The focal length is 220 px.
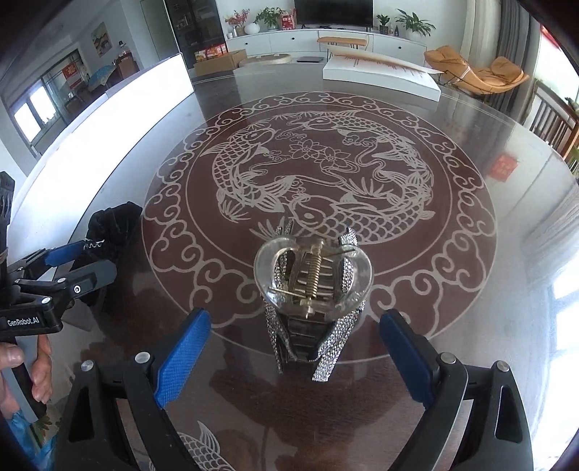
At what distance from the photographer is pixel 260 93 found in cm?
28.9

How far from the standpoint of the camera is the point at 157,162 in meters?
0.23

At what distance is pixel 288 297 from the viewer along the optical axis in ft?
0.29

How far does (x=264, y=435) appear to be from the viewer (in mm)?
95

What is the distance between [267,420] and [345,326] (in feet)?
0.24

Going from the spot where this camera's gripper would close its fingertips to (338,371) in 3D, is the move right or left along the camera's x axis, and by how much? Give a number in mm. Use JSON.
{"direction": "right", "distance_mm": 25}

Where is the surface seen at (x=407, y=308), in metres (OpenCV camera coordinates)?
(0.071, 0.037, 0.123)

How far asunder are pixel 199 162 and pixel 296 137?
0.11m

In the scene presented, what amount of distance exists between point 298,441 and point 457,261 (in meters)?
0.16

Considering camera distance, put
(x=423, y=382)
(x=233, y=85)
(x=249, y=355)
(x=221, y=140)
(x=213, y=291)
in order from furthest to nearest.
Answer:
1. (x=233, y=85)
2. (x=221, y=140)
3. (x=213, y=291)
4. (x=249, y=355)
5. (x=423, y=382)

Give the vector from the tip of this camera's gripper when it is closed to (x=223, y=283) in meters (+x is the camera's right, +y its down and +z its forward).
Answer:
(-0.048, -0.014, 0.014)

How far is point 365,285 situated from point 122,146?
0.38m

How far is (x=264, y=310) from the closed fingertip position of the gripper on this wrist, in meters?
0.02

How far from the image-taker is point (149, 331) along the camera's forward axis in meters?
0.13

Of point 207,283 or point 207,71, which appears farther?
point 207,71

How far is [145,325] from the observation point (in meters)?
0.13

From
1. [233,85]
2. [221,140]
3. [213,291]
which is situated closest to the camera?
[213,291]

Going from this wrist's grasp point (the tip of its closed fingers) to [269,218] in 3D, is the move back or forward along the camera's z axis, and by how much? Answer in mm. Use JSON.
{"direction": "forward", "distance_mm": 36}

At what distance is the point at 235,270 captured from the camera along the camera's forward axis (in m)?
0.15

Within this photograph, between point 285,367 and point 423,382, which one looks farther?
point 285,367

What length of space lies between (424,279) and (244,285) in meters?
0.12

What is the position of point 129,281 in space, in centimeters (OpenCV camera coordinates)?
(-14.0, 2.8, 15.1)

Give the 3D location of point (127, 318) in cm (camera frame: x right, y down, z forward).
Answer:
(-13.2, 5.5, 13.5)

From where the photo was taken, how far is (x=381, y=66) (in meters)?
0.28

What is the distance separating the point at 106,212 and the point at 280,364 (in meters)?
0.19

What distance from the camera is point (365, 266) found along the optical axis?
3.77 inches

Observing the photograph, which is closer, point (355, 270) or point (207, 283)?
point (355, 270)
